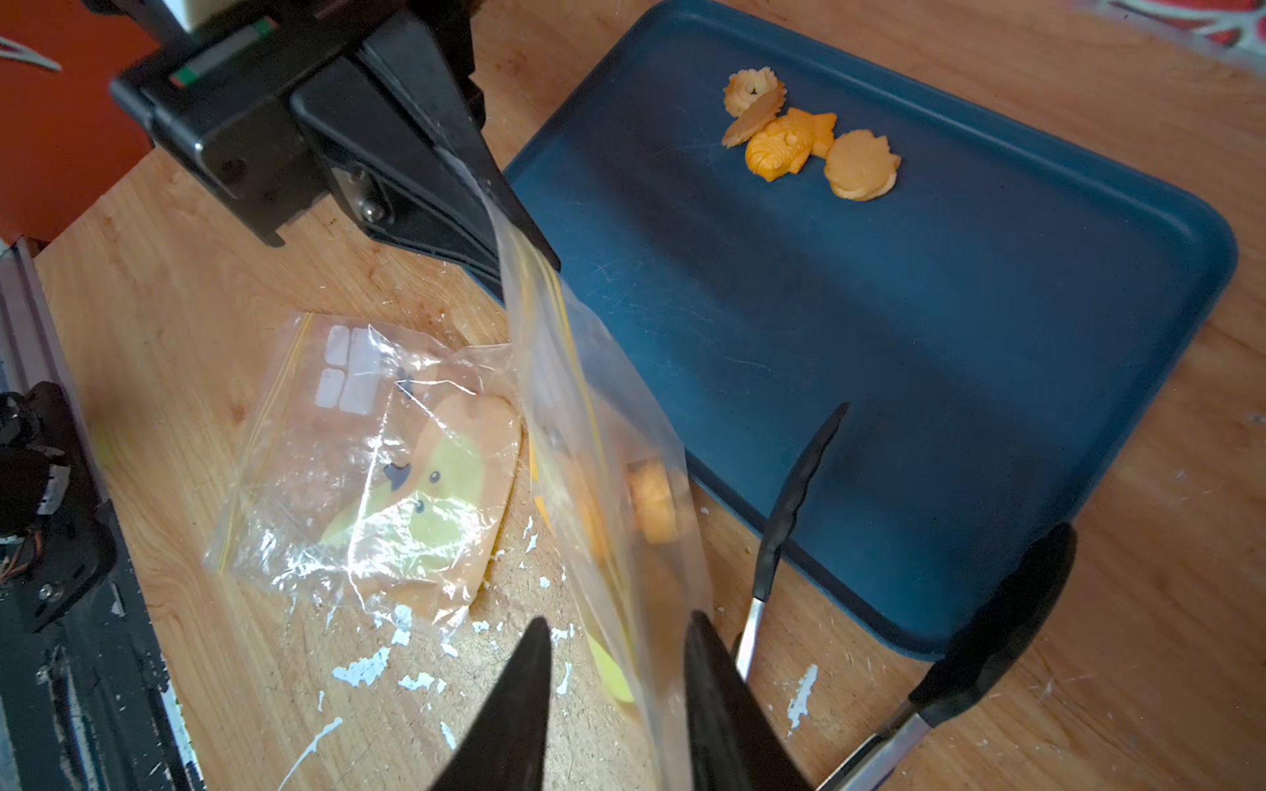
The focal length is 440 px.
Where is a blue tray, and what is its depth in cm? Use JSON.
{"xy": [995, 303], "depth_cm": 24.4}
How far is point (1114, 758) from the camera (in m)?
0.187
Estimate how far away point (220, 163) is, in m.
0.118
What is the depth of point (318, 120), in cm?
12.2
